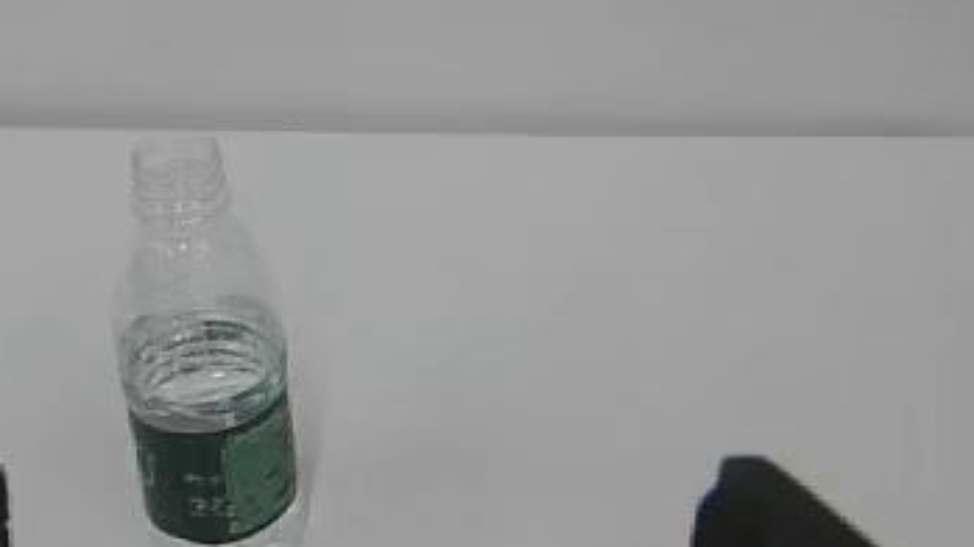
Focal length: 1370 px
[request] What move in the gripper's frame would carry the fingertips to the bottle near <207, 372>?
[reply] left by 1.6 inches / down by 6.3 inches / forward by 11.6 inches
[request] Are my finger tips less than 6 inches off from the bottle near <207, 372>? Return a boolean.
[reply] false
